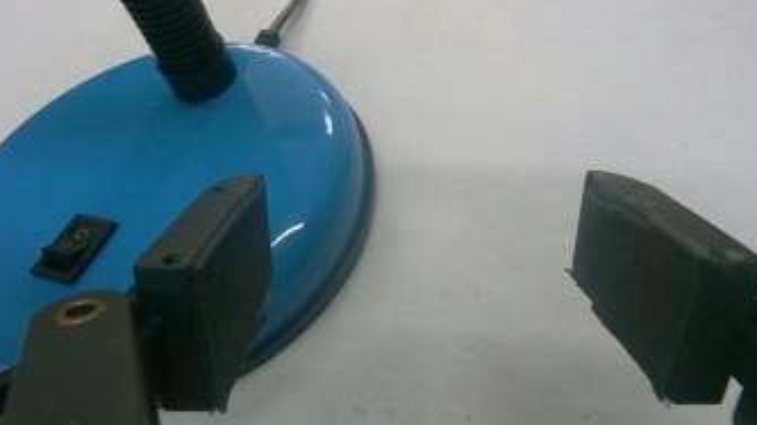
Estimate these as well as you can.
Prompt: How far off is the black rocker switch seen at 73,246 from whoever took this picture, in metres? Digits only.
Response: 0.137

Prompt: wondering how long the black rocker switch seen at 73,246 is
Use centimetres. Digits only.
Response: 2.0

